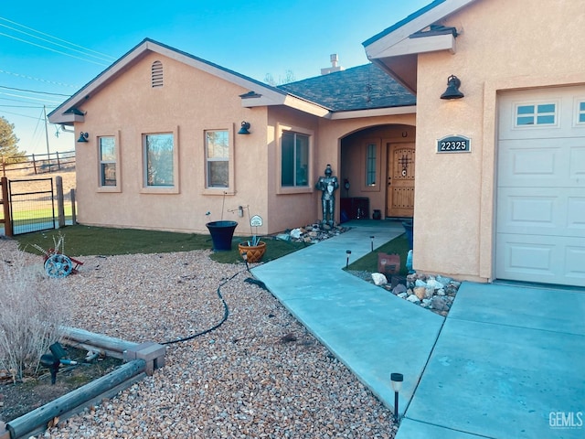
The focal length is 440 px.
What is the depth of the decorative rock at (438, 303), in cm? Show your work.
Opposite edges: (431, 305), (447, 305)
Real size: about 19.3 cm
Apparent size = 447 - 431 = 16 px
Depth = focal length * real size / apparent size = 440 * 19.3 / 16 = 530.8 cm
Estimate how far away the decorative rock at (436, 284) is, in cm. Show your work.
Opposite edges: (427, 279), (442, 288)
Real size: about 22.3 cm
Apparent size = sqrt((442 - 427)^2 + (288 - 279)^2) = 17 px
Depth = focal length * real size / apparent size = 440 * 22.3 / 17 = 577.2 cm
